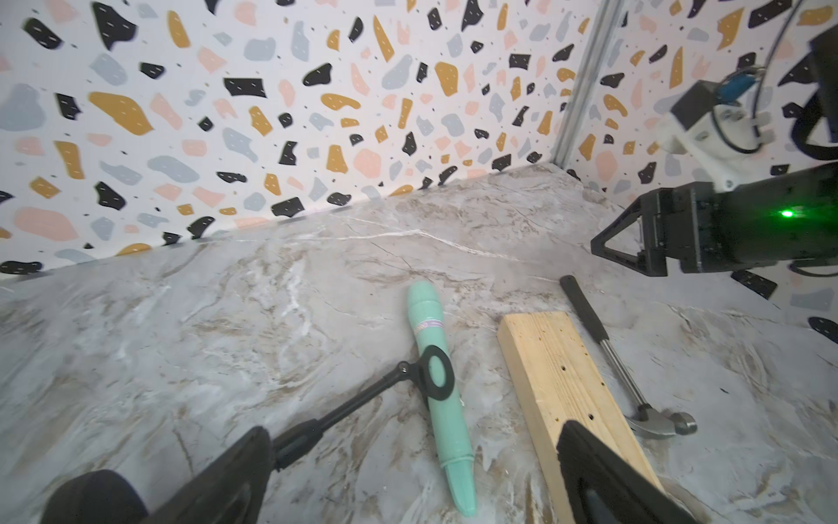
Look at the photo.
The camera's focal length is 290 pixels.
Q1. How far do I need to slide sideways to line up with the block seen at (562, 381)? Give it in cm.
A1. right by 15.0 centimetres

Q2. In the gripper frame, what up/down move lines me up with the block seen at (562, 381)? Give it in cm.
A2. down by 13.9 centimetres

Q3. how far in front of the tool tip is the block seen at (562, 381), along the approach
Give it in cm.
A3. 15.6 centimetres

